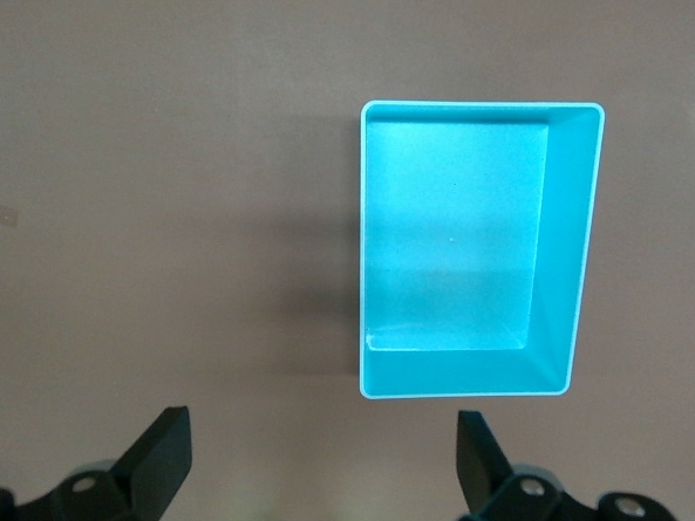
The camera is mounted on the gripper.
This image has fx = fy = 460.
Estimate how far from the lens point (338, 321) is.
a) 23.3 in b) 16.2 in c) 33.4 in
a

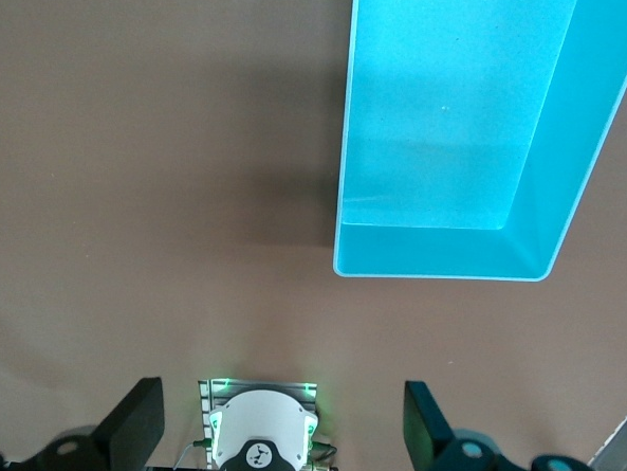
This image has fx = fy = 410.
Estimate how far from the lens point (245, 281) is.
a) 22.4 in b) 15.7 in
a

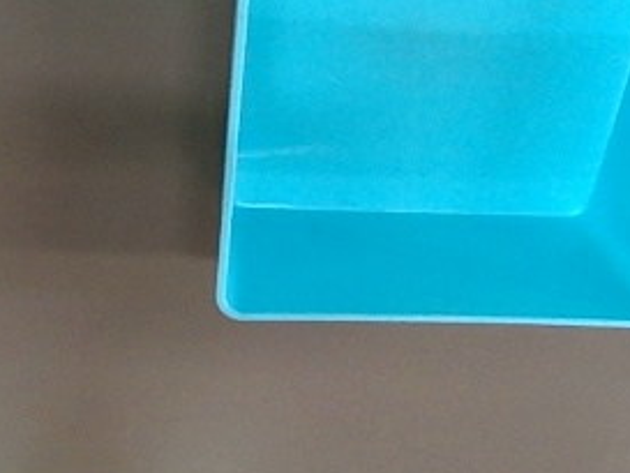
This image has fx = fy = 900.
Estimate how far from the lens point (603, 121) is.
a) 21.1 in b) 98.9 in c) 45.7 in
a

